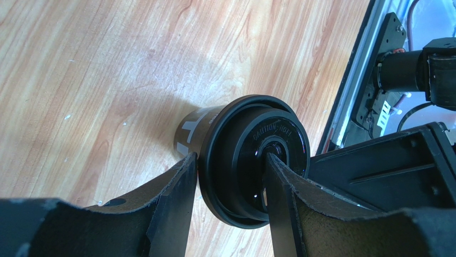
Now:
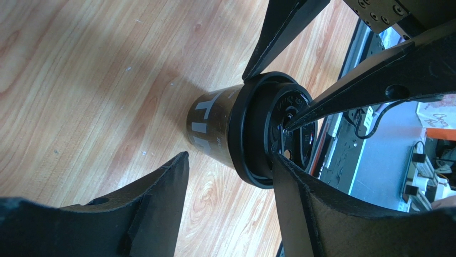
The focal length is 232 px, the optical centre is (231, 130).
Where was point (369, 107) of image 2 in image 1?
[385, 104]
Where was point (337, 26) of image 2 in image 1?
[340, 17]
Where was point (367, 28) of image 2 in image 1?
[383, 9]
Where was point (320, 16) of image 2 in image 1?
[316, 8]
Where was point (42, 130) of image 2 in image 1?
out of view
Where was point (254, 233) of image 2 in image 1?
out of view
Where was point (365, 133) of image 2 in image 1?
[380, 134]
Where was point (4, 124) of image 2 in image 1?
out of view
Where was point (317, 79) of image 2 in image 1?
[315, 84]
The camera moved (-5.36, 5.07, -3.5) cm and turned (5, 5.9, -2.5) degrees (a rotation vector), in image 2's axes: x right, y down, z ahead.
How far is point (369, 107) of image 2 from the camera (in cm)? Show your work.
Match in image 1: (385, 104)
Lens distortion: small
Corrected for the turn = (385, 104) rotated by (-5, -5.9, 2.5) degrees = (353, 131)
Shift in y = 131 − 107 = 24 px
Pixels from centre = 131 − 130 = 1 px
Depth = (focal length × move down − pixels from centre × move ahead) ÷ shift = (232 × 5.07 − 1 × (-3.5)) ÷ 24 = (1176.24 − (-3.5)) ÷ 24 = 1179.74 ÷ 24 = 49.2 cm
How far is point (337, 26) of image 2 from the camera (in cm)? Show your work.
Match in image 1: (340, 17)
Lens distortion: small
Corrected for the turn = (340, 17) rotated by (-5, -5.9, 2.5) degrees = (313, 49)
Shift in x = 313 − 337 = -24 px
Pixels from centre = 313 − 231 = 82 px
Depth = (focal length × move right − pixels from centre × move ahead) ÷ shift = (232 × (-5.36) − 82 × (-3.5)) ÷ (-24) = (-1243.52 − (-287)) ÷ (-24) = -956.52 ÷ (-24) = 39.9 cm
